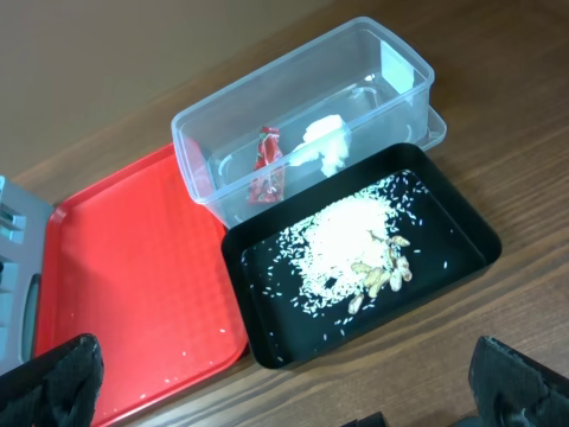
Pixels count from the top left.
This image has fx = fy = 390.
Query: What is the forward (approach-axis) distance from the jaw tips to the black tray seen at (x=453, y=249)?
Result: around 29 cm
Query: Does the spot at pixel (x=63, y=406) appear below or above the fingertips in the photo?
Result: below
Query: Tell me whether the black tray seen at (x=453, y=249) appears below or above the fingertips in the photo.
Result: above
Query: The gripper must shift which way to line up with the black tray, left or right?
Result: right
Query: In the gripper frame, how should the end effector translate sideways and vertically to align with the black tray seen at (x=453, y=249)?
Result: 18 cm right, 14 cm down
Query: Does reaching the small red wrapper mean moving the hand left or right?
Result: left
